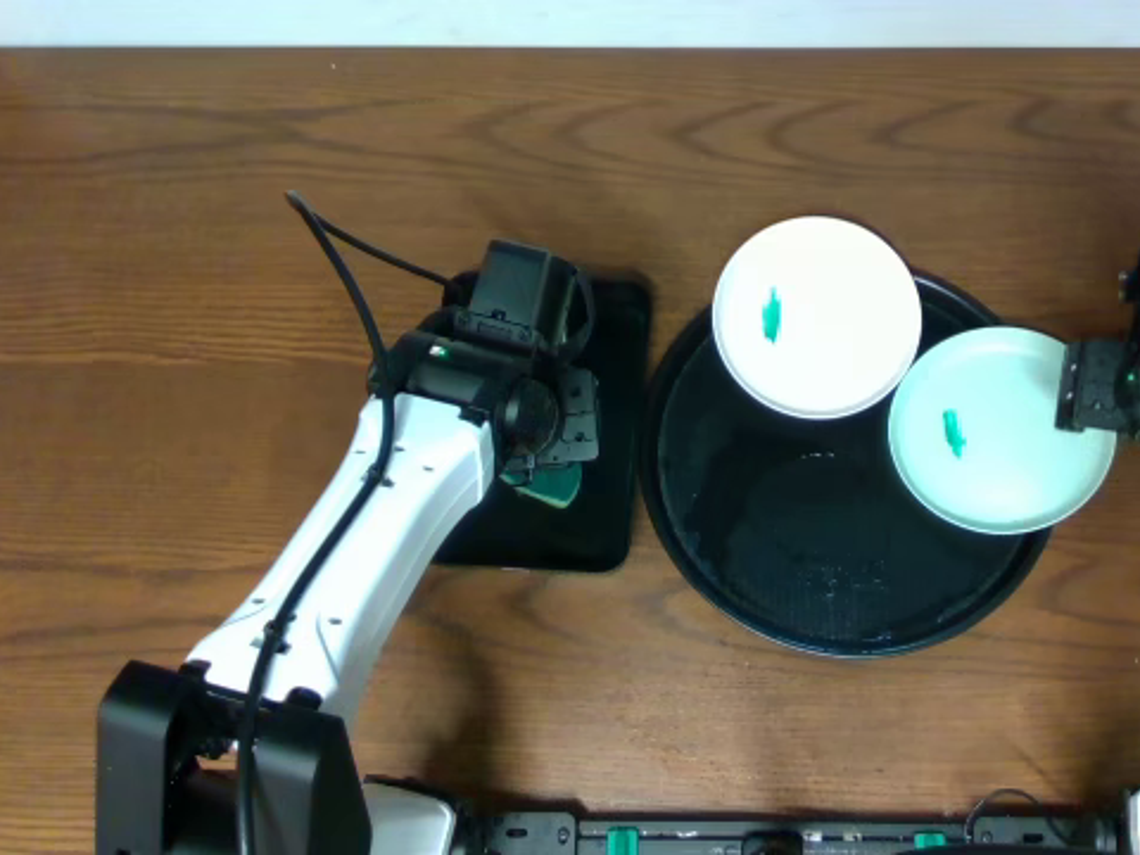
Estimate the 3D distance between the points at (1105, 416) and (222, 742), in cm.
59.5
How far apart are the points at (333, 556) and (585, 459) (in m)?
0.28
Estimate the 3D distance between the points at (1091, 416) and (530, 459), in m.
0.40
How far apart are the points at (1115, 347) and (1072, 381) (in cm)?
3.9
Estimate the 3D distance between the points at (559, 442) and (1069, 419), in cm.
37.2
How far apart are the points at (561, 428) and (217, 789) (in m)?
0.34
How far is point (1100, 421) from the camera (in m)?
0.77
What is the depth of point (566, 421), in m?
0.75
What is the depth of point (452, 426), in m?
0.54
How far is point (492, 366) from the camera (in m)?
0.57
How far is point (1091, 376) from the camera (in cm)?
77.1
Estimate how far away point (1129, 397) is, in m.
0.74
